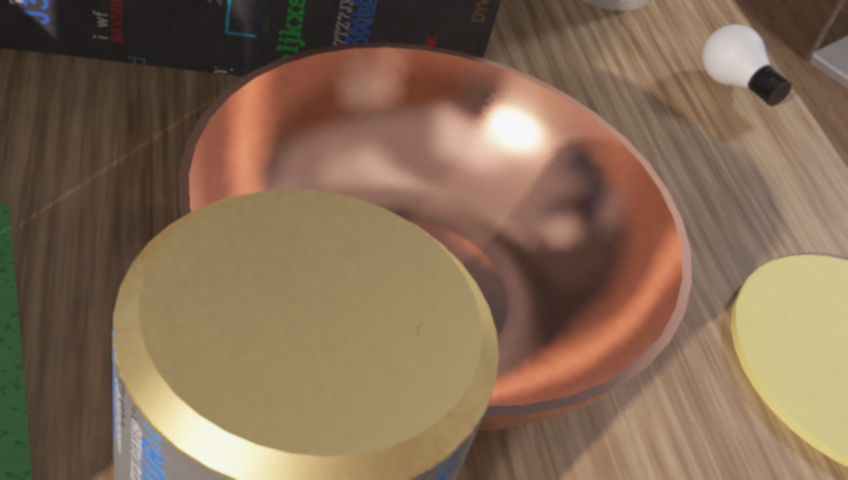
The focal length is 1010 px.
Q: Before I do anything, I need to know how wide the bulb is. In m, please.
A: 0.023 m
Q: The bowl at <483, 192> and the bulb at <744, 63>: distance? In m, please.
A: 0.163 m
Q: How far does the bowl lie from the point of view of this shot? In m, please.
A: 0.372 m
